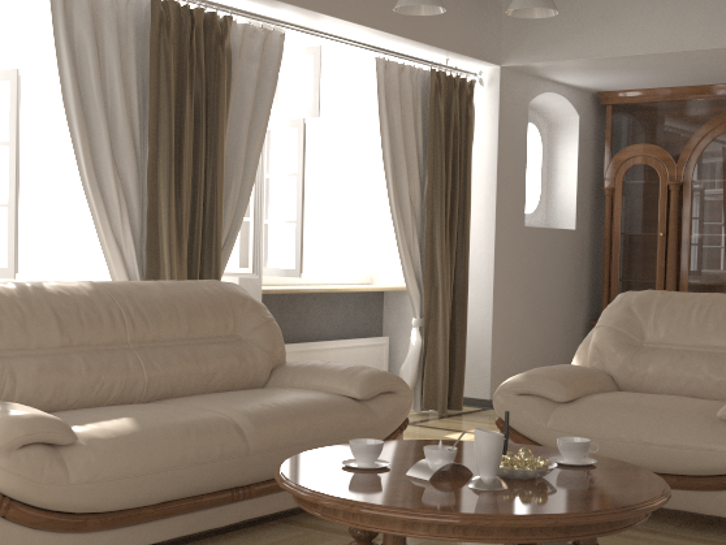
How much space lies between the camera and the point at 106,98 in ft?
17.3

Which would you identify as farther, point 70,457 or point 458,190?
point 458,190

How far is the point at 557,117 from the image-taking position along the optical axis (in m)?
8.78

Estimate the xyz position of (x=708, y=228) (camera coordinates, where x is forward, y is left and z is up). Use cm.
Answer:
(837, -250, 32)

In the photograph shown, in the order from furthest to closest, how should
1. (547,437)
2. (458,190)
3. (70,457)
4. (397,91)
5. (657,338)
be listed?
(458,190), (397,91), (657,338), (547,437), (70,457)

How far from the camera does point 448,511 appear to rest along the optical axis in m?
2.90

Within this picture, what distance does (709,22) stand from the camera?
6903mm

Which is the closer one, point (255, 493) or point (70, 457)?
point (70, 457)

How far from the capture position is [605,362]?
5149 mm

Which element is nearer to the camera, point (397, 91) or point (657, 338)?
point (657, 338)

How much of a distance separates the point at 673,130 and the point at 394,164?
2529 millimetres

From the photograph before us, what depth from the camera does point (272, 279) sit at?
24.5 ft

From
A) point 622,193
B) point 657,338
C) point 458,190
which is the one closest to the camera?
point 657,338

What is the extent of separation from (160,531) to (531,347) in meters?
4.89

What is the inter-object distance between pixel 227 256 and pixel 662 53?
10.1ft

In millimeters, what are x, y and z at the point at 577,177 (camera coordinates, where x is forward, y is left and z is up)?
(8737, -1615, 716)

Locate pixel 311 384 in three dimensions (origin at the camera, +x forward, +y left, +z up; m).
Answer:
(4.75, 0.21, -0.46)

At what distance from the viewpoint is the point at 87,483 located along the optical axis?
3403 millimetres

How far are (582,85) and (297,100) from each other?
2219mm

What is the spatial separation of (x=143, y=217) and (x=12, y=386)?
72.7 inches

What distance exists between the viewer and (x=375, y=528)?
3006 mm

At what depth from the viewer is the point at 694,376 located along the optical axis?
487cm

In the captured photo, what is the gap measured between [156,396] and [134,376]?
0.54 feet
